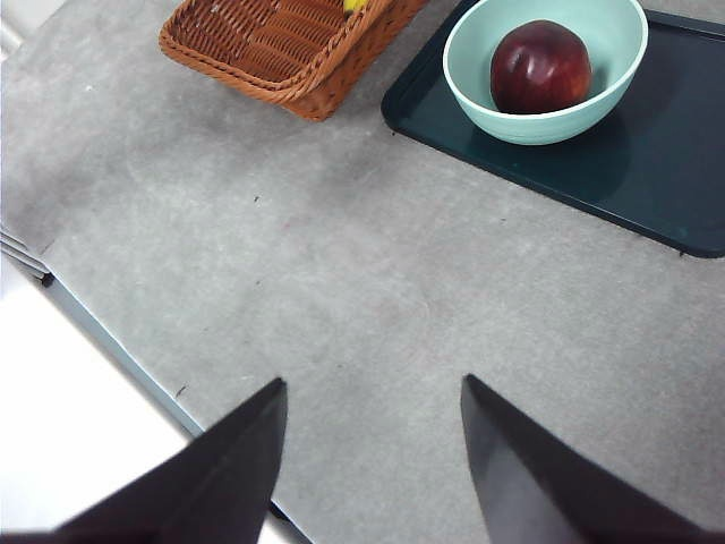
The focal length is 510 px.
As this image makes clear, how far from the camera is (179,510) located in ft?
0.23

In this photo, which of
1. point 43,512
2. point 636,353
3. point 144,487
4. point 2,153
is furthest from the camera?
point 2,153

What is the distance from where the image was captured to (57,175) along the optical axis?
20.16 inches

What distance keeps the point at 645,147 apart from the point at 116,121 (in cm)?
48.1

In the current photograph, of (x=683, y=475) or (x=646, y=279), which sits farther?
(x=646, y=279)

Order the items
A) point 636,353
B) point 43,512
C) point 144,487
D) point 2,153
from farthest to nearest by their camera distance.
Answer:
point 2,153 > point 43,512 > point 636,353 > point 144,487

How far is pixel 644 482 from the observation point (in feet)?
0.82

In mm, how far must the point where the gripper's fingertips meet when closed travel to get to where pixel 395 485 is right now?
186

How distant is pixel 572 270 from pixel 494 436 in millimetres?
237

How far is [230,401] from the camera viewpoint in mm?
340

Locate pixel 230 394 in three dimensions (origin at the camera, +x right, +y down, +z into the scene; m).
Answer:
(-0.094, 0.083, 0.342)

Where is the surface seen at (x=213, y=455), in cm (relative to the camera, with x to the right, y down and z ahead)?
(-2.6, 3.1, 8.5)

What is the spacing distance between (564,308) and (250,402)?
237 mm

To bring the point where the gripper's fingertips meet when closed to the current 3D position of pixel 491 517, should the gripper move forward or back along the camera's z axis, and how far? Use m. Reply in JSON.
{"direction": "back", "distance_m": 0.022}

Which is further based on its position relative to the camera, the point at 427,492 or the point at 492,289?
the point at 492,289

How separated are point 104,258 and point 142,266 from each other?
0.04 meters

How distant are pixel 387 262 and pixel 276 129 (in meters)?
0.18

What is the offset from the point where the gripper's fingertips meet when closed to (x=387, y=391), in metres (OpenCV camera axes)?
(0.009, 0.044, 0.186)

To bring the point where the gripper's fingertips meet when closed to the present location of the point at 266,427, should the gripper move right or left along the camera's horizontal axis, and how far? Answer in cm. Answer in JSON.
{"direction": "left", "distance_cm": 2.2}

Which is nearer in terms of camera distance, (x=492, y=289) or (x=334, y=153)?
(x=492, y=289)

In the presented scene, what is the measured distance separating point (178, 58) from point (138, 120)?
0.356 feet

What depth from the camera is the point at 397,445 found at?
0.966 feet

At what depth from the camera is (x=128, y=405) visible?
1.204 feet

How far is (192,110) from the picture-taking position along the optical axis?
491 mm

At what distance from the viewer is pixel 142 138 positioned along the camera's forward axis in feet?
1.63

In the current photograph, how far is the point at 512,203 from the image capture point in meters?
0.34

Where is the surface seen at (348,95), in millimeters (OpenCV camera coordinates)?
(-20, -148, 434)
